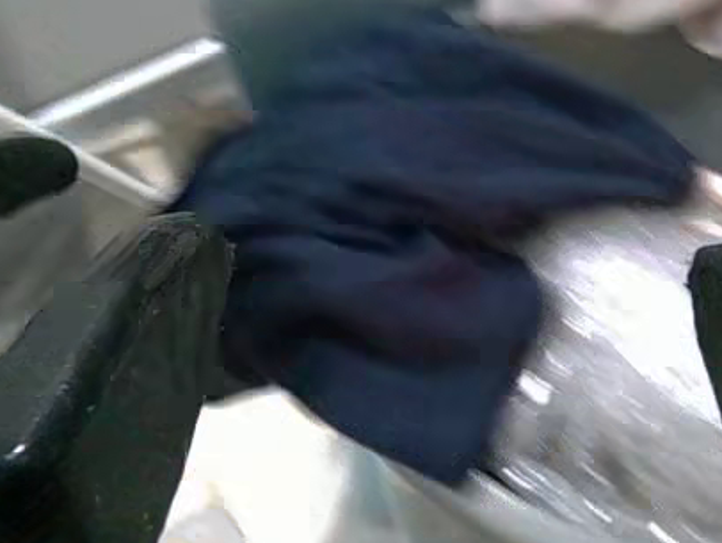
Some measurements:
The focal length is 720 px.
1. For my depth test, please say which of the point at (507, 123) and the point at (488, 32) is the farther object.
Between the point at (507, 123) and the point at (488, 32), the one lying at greater depth is the point at (488, 32).
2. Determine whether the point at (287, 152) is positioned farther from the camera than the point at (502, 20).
no
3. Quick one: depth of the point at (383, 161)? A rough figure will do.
The range from the camera to the point at (383, 161) is 27 centimeters.
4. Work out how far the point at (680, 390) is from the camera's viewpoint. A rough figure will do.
The point at (680, 390) sits 23 centimeters from the camera.
